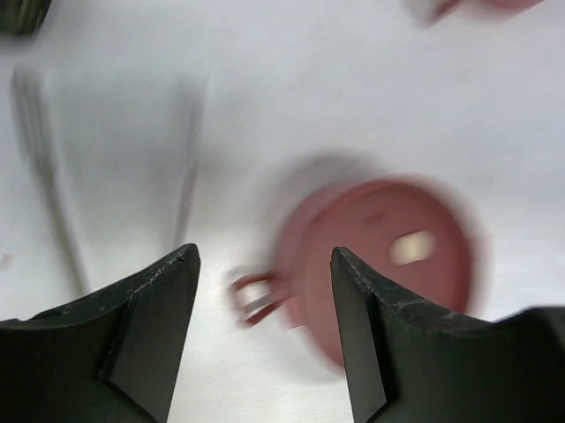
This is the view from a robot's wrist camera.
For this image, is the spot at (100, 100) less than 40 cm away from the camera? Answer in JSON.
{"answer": true}
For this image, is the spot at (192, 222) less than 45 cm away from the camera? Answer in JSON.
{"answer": true}
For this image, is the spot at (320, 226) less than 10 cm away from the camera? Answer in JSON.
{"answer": false}
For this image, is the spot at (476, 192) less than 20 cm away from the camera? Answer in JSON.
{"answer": false}
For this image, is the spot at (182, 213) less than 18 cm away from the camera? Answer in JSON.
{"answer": false}
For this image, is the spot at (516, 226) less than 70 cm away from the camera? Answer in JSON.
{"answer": true}
